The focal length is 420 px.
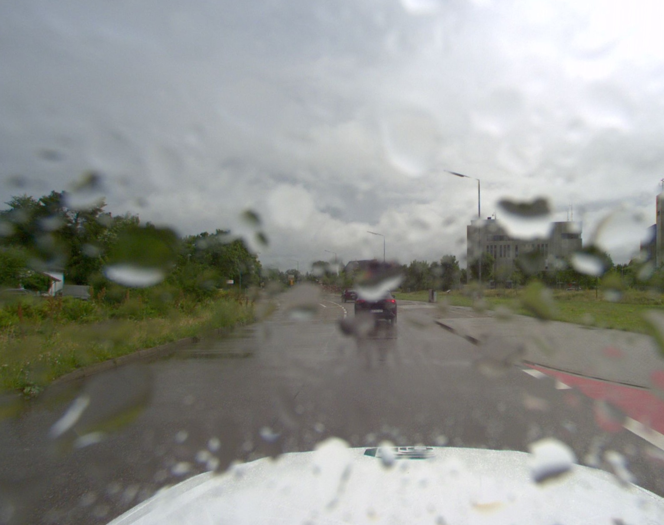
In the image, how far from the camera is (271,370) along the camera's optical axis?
26.7ft

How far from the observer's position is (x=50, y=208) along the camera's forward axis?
3449 inches

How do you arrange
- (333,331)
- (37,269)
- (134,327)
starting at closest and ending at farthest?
(134,327) < (333,331) < (37,269)

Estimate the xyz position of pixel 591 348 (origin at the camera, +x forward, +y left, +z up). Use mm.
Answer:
(8619, -5875, -1900)

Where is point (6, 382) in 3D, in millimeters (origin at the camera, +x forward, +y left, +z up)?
(7096, 4829, -1815)

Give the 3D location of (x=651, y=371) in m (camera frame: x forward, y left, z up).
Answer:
(6.32, -5.45, -1.82)

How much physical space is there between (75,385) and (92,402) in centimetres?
78

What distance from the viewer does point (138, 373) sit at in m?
10.6

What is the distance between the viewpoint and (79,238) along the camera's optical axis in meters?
84.5

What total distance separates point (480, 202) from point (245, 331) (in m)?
16.5

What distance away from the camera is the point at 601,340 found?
931 centimetres

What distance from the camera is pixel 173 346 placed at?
12473mm

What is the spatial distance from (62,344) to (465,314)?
16.0 m

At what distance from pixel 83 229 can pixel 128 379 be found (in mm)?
85458

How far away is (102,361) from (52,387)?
1.51 meters

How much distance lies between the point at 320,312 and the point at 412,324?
11979mm

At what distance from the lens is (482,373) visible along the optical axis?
695 cm

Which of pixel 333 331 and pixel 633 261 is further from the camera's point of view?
pixel 633 261

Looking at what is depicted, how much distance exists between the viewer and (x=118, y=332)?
12442 mm

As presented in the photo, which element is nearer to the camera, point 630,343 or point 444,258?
point 630,343

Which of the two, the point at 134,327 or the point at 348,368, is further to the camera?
the point at 134,327

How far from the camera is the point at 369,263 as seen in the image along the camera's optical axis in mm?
56327

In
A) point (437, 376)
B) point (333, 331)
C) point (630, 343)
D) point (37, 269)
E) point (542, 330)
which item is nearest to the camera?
point (437, 376)
